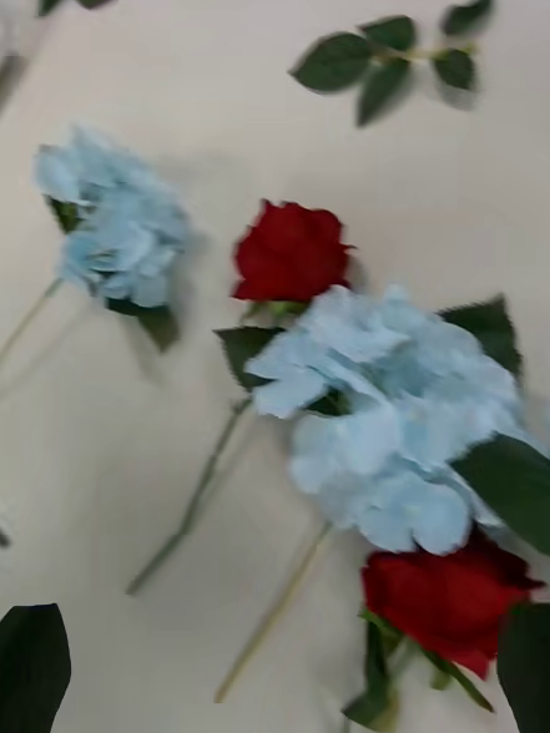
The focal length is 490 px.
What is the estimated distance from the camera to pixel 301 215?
307 millimetres

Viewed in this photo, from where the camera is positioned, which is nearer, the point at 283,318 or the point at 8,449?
the point at 283,318

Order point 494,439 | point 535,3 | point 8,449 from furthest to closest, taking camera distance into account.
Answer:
point 8,449 > point 535,3 > point 494,439

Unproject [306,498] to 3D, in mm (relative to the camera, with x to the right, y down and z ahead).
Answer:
(21, 89, 330)

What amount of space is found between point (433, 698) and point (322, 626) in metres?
0.073

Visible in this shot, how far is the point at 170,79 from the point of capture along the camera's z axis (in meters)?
0.485

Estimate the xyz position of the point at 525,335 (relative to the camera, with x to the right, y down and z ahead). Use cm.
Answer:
(15.3, -1.9, 29.8)

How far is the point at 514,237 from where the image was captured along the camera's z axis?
0.315 meters

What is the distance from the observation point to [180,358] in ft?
1.311

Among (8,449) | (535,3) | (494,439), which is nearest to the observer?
(494,439)

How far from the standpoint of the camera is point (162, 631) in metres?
0.348

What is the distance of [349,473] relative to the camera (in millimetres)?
221

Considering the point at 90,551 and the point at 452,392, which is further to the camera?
the point at 90,551

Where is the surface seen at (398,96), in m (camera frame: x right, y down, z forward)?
(0.094, -0.205, 0.374)

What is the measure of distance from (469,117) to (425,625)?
0.328 meters

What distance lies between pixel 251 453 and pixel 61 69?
1.686ft

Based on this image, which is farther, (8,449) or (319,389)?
(8,449)

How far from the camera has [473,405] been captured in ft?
0.755

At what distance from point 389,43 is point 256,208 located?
6.40 inches

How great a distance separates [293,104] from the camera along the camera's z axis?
41.4 centimetres

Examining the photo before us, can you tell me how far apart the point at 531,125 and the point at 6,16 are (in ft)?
1.979

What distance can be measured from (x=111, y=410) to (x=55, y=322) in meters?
0.121

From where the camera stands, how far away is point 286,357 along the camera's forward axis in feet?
0.916
